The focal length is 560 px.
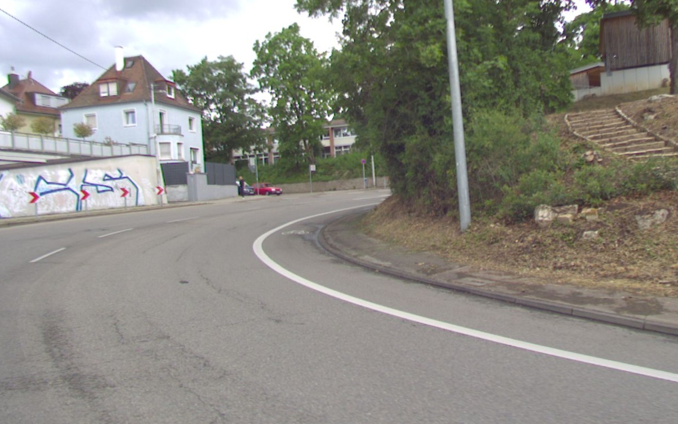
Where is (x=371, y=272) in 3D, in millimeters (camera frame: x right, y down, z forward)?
(720, 1278, 12220)

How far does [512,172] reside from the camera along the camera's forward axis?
13.0 metres

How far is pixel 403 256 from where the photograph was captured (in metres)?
13.5

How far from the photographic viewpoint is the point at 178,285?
434 inches

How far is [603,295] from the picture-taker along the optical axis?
27.1 ft

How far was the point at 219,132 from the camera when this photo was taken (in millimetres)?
74114

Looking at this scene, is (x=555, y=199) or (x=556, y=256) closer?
(x=556, y=256)

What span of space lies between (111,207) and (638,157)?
3246 cm

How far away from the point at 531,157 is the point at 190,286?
25.5 ft

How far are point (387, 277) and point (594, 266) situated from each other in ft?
13.3

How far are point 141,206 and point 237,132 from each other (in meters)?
36.2

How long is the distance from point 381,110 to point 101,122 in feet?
131

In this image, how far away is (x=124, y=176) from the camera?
39.0 metres

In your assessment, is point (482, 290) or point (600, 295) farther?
point (482, 290)

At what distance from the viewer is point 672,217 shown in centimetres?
982

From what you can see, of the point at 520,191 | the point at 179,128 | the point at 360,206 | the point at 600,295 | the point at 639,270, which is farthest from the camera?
the point at 179,128

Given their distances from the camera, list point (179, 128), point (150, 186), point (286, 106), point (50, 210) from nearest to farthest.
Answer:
point (50, 210) < point (150, 186) < point (179, 128) < point (286, 106)

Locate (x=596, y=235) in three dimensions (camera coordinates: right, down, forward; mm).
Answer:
(4828, 447, 10151)

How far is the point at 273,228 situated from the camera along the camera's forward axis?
24937 millimetres

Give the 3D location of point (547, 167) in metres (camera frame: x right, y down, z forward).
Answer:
(5.20, -1.08, 13.53)

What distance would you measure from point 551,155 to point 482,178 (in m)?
1.72

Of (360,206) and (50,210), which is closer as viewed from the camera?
(50,210)

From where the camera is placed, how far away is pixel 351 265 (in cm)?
1334
